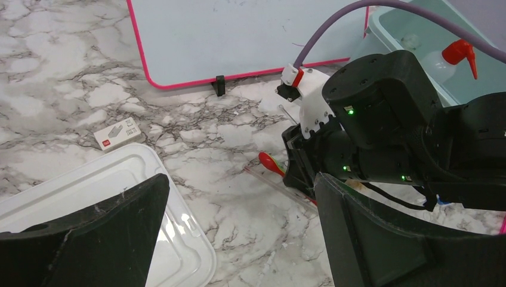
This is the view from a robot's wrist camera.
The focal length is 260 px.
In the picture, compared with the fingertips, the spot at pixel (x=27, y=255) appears lower.
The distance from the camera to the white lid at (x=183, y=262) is 321 mm.
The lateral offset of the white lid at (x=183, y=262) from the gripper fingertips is 82 mm to the left.
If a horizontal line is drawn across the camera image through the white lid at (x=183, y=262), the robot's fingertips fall above it.
